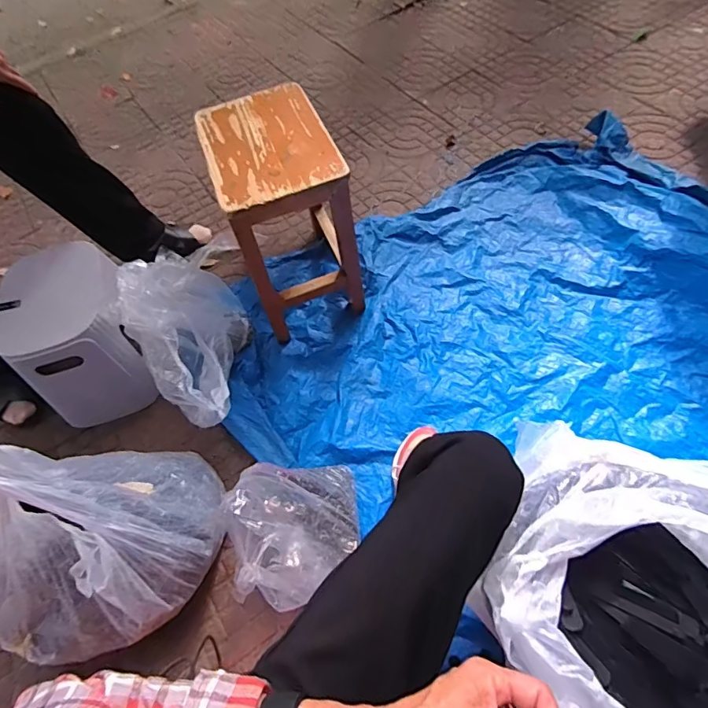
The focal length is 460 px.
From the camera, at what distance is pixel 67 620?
0.667 meters

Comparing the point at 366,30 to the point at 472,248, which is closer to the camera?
the point at 472,248

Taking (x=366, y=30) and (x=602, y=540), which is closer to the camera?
(x=602, y=540)

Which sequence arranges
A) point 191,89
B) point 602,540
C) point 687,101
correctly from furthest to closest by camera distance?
point 191,89
point 687,101
point 602,540

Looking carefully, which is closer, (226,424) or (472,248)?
(226,424)

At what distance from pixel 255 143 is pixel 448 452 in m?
0.692

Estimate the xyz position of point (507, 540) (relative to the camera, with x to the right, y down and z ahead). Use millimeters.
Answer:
(180, 219, 539)

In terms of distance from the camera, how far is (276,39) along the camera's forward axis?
1854 millimetres

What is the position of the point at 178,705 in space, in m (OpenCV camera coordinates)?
(-0.109, 0.218, 0.285)

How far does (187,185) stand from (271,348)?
0.699 m

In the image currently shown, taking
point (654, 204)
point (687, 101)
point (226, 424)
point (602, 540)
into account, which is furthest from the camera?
point (687, 101)

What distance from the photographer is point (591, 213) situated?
116.9cm

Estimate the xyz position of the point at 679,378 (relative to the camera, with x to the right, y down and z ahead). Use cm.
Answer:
(67.5, 5.1, 95.4)

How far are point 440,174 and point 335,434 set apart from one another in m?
0.854

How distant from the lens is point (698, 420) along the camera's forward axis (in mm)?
905

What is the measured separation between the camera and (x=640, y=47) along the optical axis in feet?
5.238

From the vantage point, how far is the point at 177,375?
2.782 ft

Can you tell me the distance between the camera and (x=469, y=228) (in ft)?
3.963

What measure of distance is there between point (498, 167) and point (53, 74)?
1.886m

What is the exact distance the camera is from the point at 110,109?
1.737 meters

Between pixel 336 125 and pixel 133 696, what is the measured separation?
156.8cm

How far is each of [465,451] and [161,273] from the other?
666 mm

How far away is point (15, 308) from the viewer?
3.006 feet
